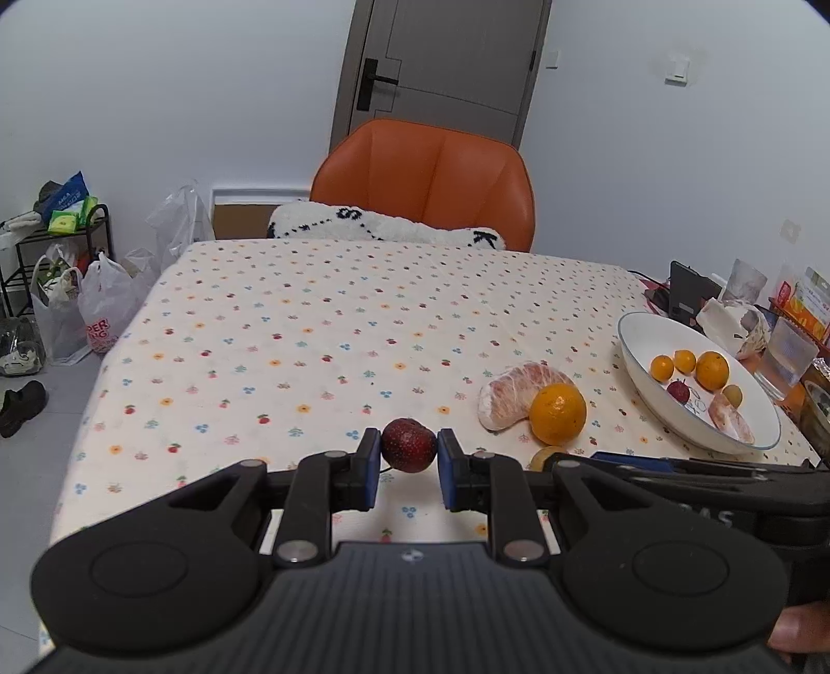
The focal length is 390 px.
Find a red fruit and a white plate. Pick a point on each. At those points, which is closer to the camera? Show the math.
Red fruit: pixel (407, 443), depth: about 14.5 cm
White plate: pixel (647, 335), depth: about 35.0 cm
Depths: 14.5 < 35.0
Answer: red fruit
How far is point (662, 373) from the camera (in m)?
0.305
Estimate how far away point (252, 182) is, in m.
1.416
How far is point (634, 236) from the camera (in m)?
1.090
